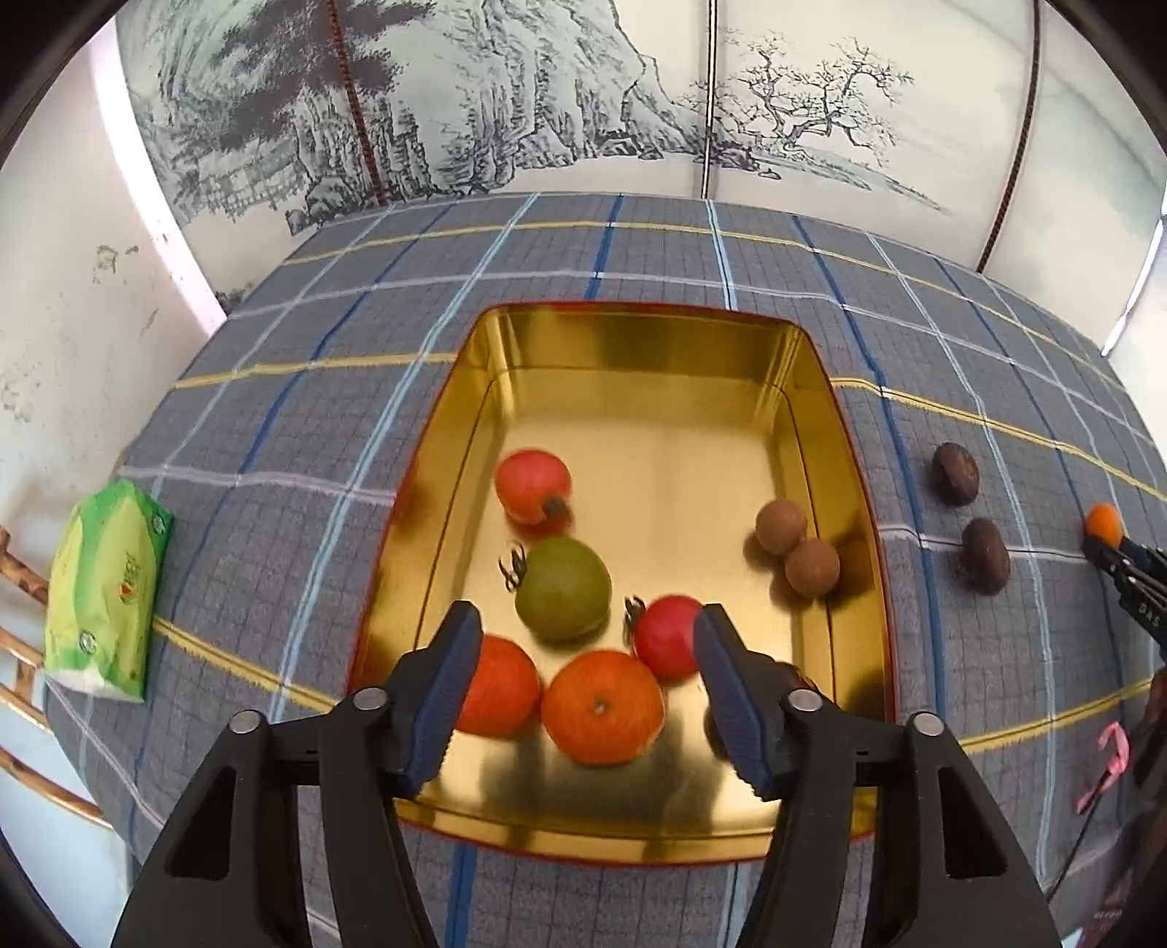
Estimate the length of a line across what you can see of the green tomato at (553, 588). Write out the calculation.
Actual size ≈ 3.3 cm
Opposite edges: (523, 579), (610, 605)
Apparent size = √((610 - 523)² + (605 - 579)²) = 91 px
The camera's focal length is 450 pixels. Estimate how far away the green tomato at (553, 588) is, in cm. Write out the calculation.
Depth = focal length · actual size / apparent size = 450 · 3.3 / 91 = 16.3 cm
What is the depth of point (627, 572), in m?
0.19
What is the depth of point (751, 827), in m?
0.13
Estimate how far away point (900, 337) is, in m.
0.28
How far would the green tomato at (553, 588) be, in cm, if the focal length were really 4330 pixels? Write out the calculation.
Depth = focal length · actual size / apparent size = 4330 · 3.3 / 91 = 157.0 cm
